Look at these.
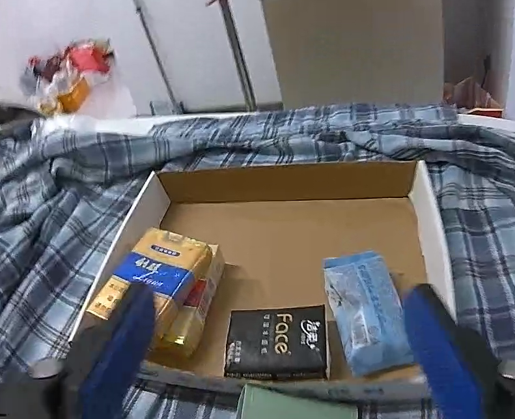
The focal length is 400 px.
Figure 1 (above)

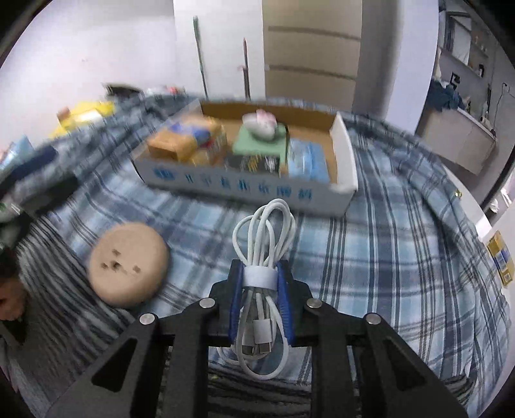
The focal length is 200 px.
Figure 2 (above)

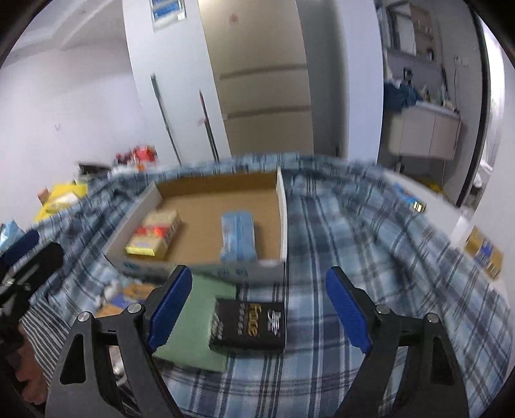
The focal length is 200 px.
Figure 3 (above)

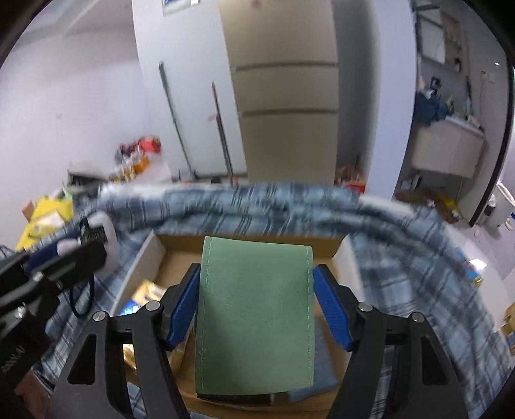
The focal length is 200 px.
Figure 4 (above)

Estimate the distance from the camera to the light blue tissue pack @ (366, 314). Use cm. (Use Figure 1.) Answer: 23.1 cm.
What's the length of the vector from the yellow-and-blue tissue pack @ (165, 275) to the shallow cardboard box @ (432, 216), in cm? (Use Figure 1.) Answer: 19.2 cm.
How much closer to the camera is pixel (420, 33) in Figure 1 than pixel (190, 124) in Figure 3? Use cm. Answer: 58.0 cm.
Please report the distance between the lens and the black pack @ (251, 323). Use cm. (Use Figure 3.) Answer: 14.6 cm.
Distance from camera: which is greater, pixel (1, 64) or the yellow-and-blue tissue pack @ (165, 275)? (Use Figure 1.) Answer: Pixel (1, 64).
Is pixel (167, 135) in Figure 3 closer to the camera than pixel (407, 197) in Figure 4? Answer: No.
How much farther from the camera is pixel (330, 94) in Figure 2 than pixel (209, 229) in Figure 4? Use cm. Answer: 61.7 cm.
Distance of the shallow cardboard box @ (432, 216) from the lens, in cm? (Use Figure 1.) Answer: 26.7 cm.
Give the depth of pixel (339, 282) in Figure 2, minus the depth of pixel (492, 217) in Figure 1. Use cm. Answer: -14.8 cm.
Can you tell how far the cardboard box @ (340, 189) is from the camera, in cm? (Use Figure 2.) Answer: 15.8 cm.
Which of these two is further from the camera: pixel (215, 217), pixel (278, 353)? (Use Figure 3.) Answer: Pixel (215, 217).
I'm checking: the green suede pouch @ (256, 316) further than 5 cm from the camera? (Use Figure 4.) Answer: Yes.
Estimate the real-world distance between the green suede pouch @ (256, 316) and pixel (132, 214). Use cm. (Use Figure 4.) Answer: 30.1 cm.
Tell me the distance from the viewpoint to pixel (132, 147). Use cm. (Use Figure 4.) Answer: 238.3 cm.
